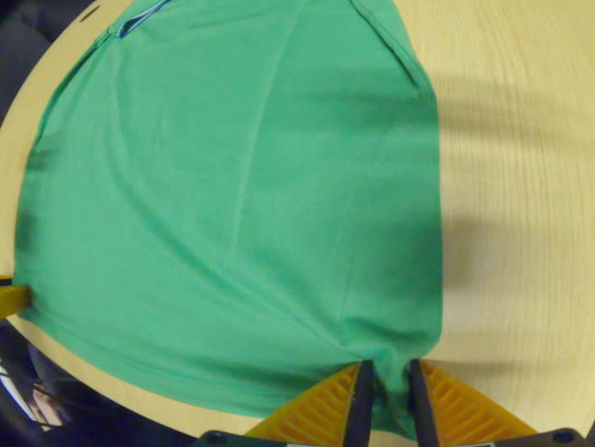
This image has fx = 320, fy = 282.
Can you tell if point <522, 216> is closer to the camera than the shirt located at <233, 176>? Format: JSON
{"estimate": true}
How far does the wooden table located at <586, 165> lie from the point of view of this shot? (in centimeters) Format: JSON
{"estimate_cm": 11.1}
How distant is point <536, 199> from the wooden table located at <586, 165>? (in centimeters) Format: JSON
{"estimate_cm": 4.7}
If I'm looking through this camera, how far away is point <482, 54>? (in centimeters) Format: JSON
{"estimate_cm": 13.9}
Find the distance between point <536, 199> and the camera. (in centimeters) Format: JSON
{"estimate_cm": 11.9}
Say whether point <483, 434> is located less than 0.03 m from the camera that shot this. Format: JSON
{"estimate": false}
